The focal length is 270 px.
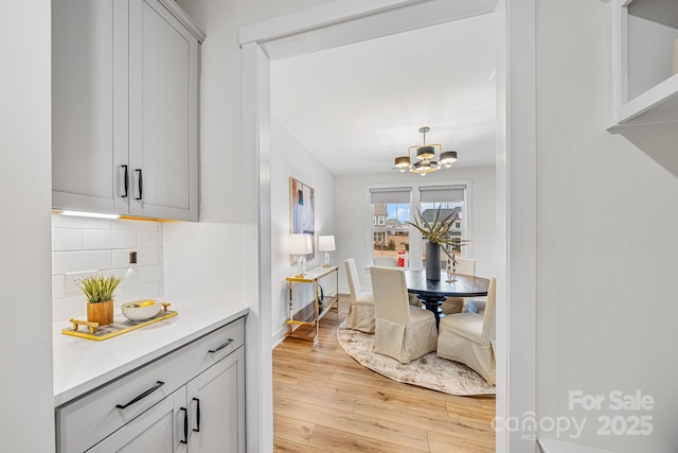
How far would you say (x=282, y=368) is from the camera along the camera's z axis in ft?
8.23

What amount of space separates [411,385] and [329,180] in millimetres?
4039

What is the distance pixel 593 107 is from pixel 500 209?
433mm

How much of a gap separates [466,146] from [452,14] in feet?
10.7

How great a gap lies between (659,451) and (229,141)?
200cm

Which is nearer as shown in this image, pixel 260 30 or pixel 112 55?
pixel 112 55

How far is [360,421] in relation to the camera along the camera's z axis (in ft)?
5.98

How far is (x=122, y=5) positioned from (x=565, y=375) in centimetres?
213

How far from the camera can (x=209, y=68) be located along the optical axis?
1.39 meters

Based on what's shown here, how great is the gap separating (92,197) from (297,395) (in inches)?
75.7

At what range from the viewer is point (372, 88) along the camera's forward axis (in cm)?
237

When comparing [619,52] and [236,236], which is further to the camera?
[236,236]

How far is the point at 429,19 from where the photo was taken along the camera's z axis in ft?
3.67

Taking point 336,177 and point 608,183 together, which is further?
point 336,177

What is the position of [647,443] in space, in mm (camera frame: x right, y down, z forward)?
(992, 698, 857)

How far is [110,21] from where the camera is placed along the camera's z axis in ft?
3.29

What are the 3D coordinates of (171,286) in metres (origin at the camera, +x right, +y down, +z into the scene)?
(-0.92, 0.33, 1.47)

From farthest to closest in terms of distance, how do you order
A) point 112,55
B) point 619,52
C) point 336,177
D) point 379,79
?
point 336,177 > point 379,79 > point 112,55 > point 619,52

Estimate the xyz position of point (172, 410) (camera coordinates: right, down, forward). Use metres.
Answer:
(-0.57, 0.63, 0.91)

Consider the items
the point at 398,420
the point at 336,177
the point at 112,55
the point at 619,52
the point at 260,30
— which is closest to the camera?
the point at 619,52

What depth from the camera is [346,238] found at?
5812mm

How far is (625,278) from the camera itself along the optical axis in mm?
874

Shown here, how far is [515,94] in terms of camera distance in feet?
3.12
